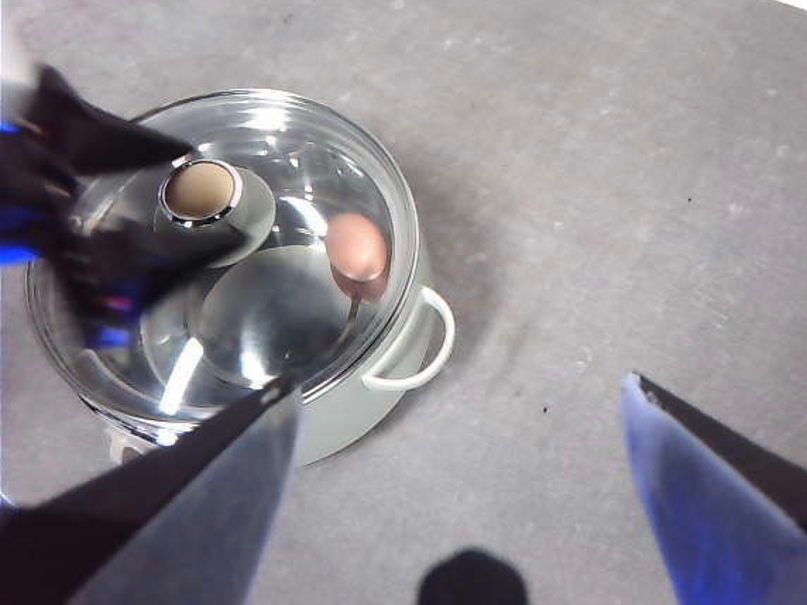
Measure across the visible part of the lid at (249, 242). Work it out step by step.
Physical span ≈ 23.3 cm
Edge pixels: (114, 417), (345, 119)
Span in pixels = sqrt((345 - 114)^2 + (417 - 119)^2) = 377 px
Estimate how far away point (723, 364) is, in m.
0.503
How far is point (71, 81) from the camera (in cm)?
64.4
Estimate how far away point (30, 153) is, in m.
0.315
